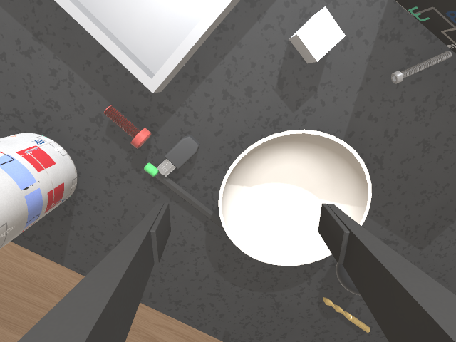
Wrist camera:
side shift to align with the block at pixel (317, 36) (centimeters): 5.7 to the right
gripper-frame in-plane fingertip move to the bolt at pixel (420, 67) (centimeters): 14.9 to the right; 7.6 up
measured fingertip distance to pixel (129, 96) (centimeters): 16.1
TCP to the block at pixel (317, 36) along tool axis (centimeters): 9.1
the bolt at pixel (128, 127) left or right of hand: left
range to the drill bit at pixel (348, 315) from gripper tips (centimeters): 27.3
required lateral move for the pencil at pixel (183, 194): left
